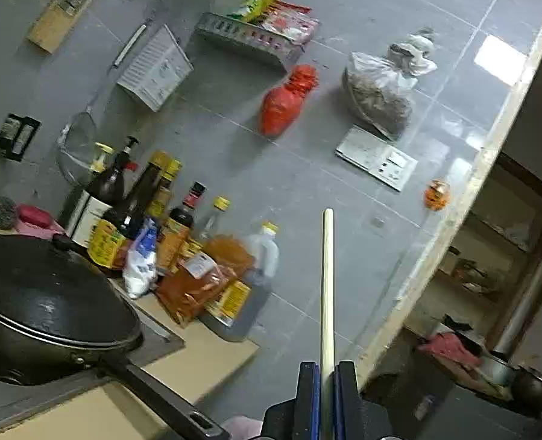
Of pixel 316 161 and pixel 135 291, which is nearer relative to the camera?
pixel 135 291

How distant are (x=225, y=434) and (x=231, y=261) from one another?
1.478 ft

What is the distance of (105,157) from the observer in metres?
0.769

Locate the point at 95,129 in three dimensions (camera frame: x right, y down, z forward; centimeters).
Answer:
(-38.9, -20.9, 73.9)

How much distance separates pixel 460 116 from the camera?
2.591ft

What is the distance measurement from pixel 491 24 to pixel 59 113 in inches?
42.47

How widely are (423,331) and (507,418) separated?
2.951 ft

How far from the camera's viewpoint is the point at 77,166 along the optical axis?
27.99 inches

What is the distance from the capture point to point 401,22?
0.848 metres

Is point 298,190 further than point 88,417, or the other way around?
point 298,190

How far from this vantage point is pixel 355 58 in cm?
75.1

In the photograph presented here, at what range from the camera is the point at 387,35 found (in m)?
0.850

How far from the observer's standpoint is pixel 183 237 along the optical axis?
81.8cm

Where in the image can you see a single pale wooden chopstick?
(327, 295)

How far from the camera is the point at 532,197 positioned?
1.873m

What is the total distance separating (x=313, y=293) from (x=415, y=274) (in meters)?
0.232

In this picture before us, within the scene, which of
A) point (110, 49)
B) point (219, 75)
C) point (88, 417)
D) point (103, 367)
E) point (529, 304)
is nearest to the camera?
point (88, 417)

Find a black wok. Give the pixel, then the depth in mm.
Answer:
(43, 313), 360 mm

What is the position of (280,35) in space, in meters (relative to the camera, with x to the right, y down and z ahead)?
(0.009, -0.429, 0.784)
